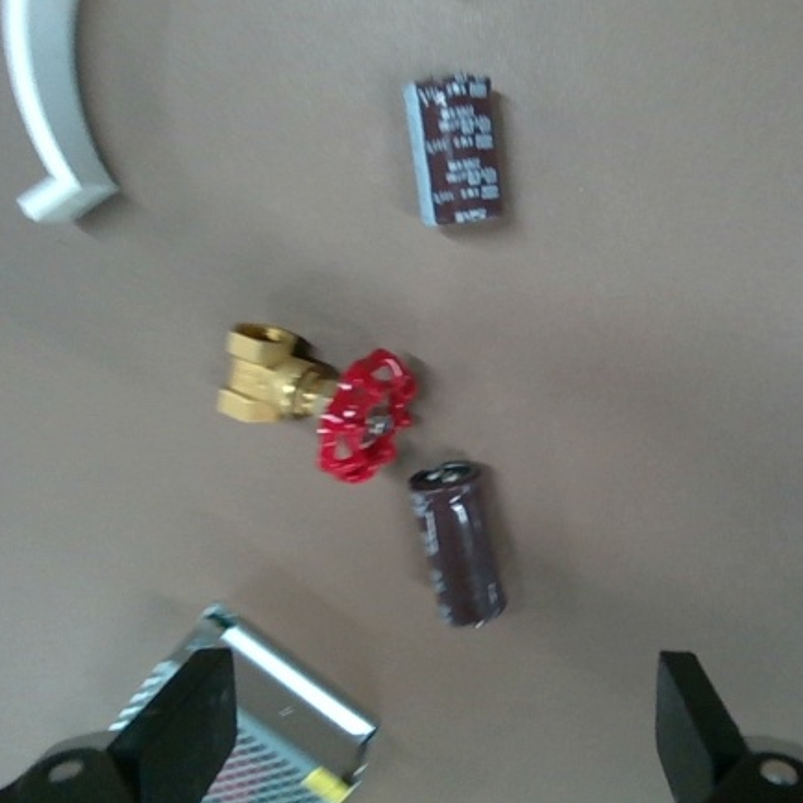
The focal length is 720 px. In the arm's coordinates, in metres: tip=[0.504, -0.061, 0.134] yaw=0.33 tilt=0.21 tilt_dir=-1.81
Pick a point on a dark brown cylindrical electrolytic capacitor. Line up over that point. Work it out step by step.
Dark brown cylindrical electrolytic capacitor: pixel (444, 493)
Where the gripper would land: (503, 480)
Gap right in the picture ≈ -0.020 m
Gap up in the picture ≈ 0.004 m
Picture right, in the arm's axes = (cos(yaw), sin(yaw)) = (cos(0.33), sin(0.33)) = (0.946, 0.324)
Picture up, in the arm's axes = (-sin(yaw), cos(yaw)) = (-0.324, 0.946)
Move = gap right · picture right + gap up · picture up = -0.020 · (0.946, 0.324) + 0.004 · (-0.324, 0.946) = (-0.020, -0.003) m
Goal = tip + move = (0.504, -0.061) + (-0.020, -0.003) = (0.484, -0.064) m
Length of the move = √((-0.020)² + (-0.003)²) = 0.02022 m
Lined up already (within 0.02 m)? 0.02022 ≥ 0.02, so no
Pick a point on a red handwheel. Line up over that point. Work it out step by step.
Red handwheel: pixel (363, 419)
Where the gripper would land: (503, 480)
Gap right in the picture ≈ -0.044 m
Gap up in the picture ≈ 0.038 m
Picture right, in the arm's axes = (cos(yaw), sin(yaw)) = (cos(0.33), sin(0.33)) = (0.946, 0.324)
Picture up, in the arm's axes = (-sin(yaw), cos(yaw)) = (-0.324, 0.946)
Move = gap right · picture right + gap up · picture up = -0.044 · (0.946, 0.324) + 0.038 · (-0.324, 0.946) = (-0.054, 0.022) m
Goal = tip + move = (0.504, -0.061) + (-0.054, 0.022) = (0.450, -0.039) m
Length of the move = √((-0.054)² + 0.022²) = 0.058 m
Lined up already (within 0.02 m)? 0.058 ≥ 0.02, so no
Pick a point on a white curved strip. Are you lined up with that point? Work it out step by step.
White curved strip: pixel (37, 13)
Where the gripper would land: (503, 480)
Gap right in the picture ≈ -0.158 m
Gap up in the picture ≈ 0.178 m
Picture right, in the arm's axes = (cos(yaw), sin(yaw)) = (cos(0.33), sin(0.33)) = (0.946, 0.324)
Picture up, in the arm's axes = (-sin(yaw), cos(yaw)) = (-0.324, 0.946)
Move = gap right · picture right + gap up · picture up = -0.158 · (0.946, 0.324) + 0.178 · (-0.324, 0.946) = (-0.207, 0.117) m
Goal = tip + move = (0.504, -0.061) + (-0.207, 0.117) = (0.297, 0.056) m
Length of the move = √((-0.207)² + 0.117²) = 0.238 m
Lined up (within 0.02 m)? 0.238 ≥ 0.02, so no
